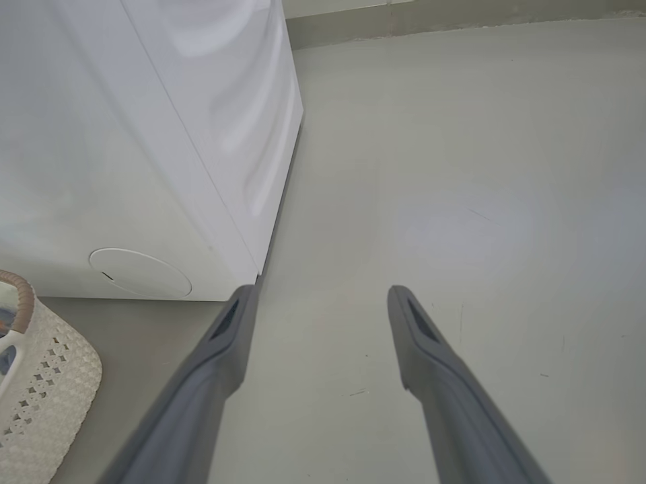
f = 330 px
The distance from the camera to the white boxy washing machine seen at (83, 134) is 8.0 in.
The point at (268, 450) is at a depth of 11.8 in.
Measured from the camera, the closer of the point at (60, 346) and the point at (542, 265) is the point at (60, 346).
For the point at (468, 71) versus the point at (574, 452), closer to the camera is the point at (574, 452).
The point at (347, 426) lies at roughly 11.9 in from the camera.
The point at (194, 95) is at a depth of 10.4 in.
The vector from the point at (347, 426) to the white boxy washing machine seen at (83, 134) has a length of 12.3 in.
